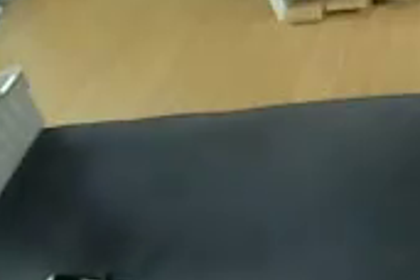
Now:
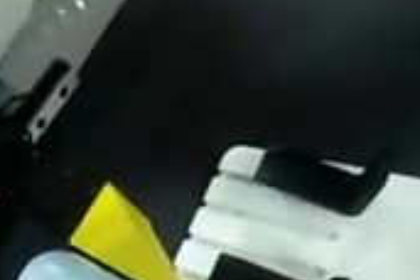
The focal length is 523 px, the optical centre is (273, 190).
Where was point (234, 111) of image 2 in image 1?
[60, 254]
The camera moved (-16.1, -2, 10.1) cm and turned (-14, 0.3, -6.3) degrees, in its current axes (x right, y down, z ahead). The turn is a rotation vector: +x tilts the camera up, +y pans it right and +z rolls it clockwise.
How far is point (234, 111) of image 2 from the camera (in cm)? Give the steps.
Same point in image 1: (60, 254)
Lens distortion: too large to triangulate
Estimated depth ≈ 31.7 cm
